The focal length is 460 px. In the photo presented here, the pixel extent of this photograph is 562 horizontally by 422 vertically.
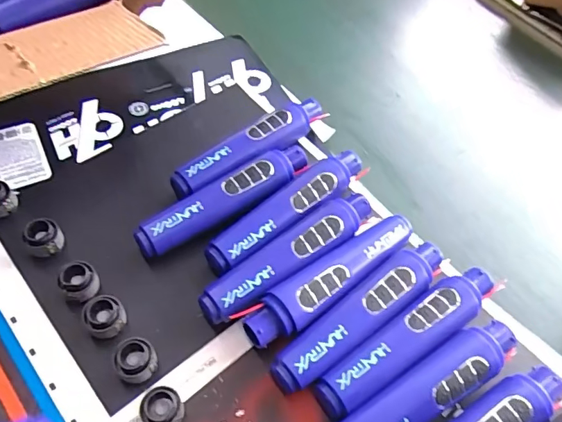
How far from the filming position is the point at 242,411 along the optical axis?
0.344 meters

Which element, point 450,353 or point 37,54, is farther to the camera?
point 37,54

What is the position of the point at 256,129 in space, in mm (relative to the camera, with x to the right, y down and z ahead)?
(-24, -80, 453)

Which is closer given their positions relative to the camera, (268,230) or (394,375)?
(394,375)

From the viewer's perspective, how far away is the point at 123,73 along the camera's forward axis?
0.549m

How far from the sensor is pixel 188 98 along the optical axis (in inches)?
21.30

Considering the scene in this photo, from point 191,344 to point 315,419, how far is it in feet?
0.364

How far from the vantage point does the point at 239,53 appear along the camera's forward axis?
57.1 centimetres

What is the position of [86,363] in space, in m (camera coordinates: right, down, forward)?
(-0.149, 0.116, 0.354)

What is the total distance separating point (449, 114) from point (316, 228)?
0.280m

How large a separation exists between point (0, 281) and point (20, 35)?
232mm

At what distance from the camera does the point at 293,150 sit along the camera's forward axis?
1.473 feet

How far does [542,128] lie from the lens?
0.616m

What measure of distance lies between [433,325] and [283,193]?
0.166 meters

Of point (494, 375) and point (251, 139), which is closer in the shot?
point (494, 375)

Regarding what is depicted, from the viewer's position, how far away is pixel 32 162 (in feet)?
1.485

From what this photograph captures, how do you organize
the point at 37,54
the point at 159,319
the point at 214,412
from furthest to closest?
the point at 37,54, the point at 159,319, the point at 214,412

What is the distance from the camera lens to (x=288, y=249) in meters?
0.391

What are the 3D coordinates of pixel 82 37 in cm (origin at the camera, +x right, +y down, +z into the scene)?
(-18.8, -16.4, 43.8)

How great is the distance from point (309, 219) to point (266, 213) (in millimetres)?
37

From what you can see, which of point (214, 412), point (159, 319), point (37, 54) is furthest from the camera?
point (37, 54)

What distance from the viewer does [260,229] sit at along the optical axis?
394 mm

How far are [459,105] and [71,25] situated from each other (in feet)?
1.485
